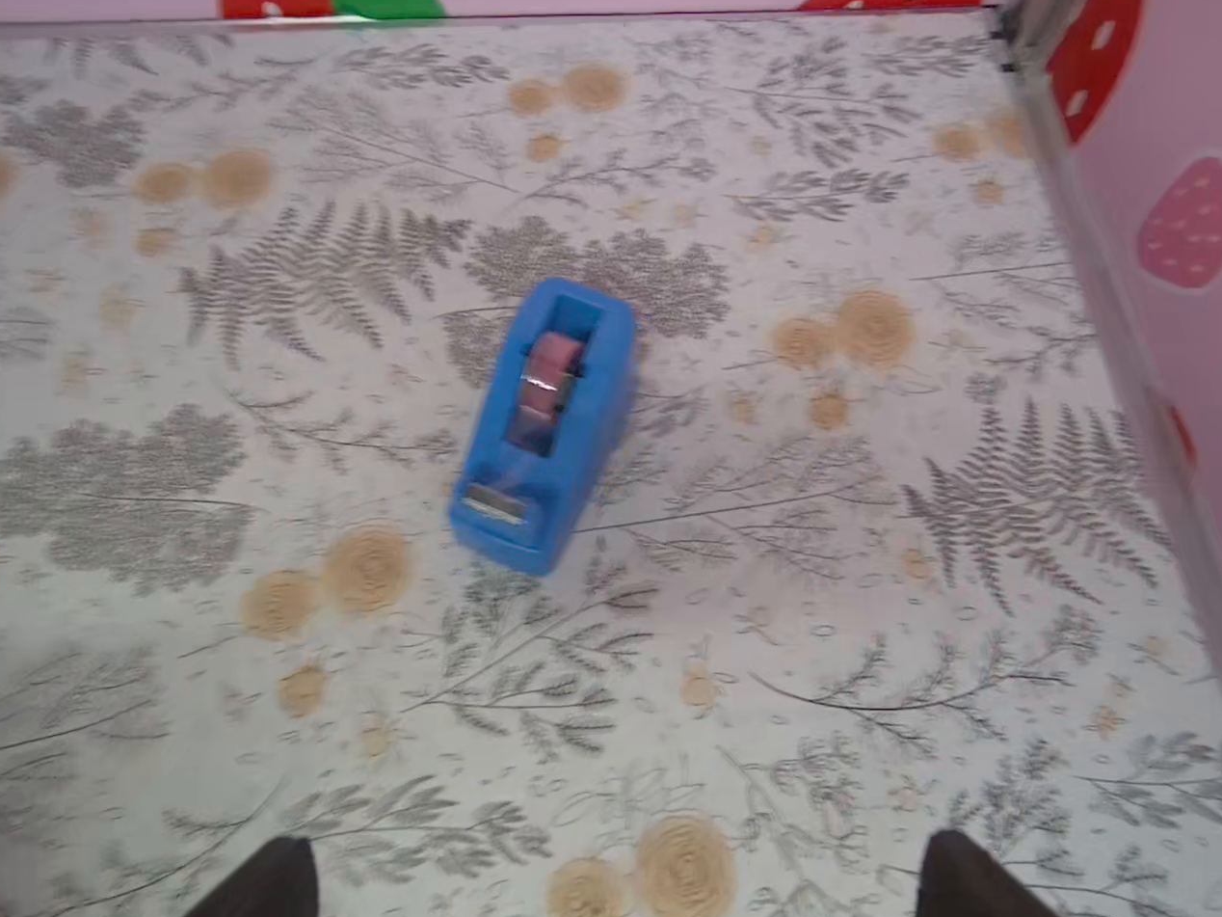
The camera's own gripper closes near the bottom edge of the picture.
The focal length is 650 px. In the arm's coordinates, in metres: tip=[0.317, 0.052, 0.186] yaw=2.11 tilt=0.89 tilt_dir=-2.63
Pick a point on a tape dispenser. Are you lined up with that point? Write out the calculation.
Tape dispenser: at (556, 406)
Spot straight below the gripper: (599, 845)
Gap right in the picture ≈ -0.021 m
Gap up in the picture ≈ 0.158 m
Picture right, in the arm's axes = (cos(yaw), sin(yaw)) = (cos(2.11), sin(2.11)) = (-0.513, 0.858)
Picture up, in the arm's axes = (-sin(yaw), cos(yaw)) = (-0.858, -0.513)
Move = gap right * picture right + gap up * picture up = -0.021 * (-0.513, 0.858) + 0.158 * (-0.858, -0.513) = (-0.125, -0.099) m
Target = tip + move = (0.317, 0.052) + (-0.125, -0.099) = (0.192, -0.047) m
Length of the move = sqrt((-0.125)^2 + (-0.099)^2) = 0.159 m
Lined up (within 0.02 m)? 0.159 >= 0.02, so no
